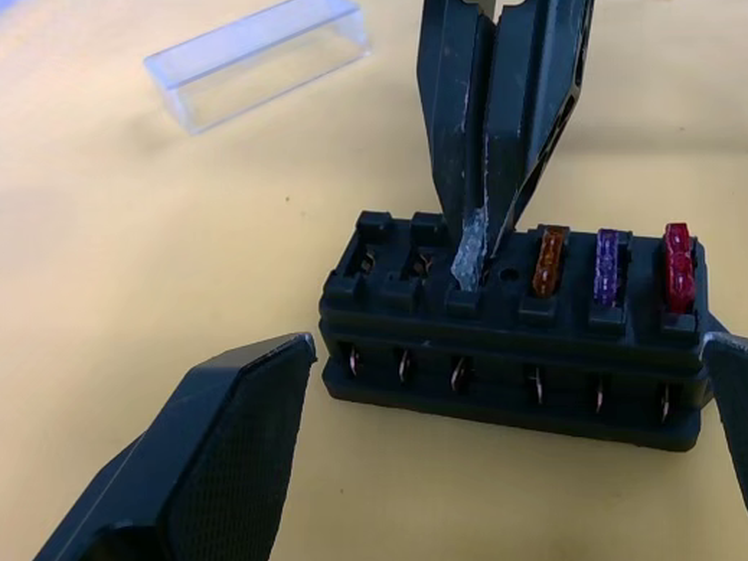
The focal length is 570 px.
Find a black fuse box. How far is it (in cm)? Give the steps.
Location: (562, 364)
Endpoints: (508, 425), (527, 232)
Size in the image = √((527 - 508)² + (425 - 232)²) = 194 px
Actual size ≈ 4.7 cm
Distance = focal length · actual size / size in the image = 570 · 4.7 / 194 = 13.8 cm
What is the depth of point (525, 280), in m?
0.133
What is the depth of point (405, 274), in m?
0.139
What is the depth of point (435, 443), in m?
0.142
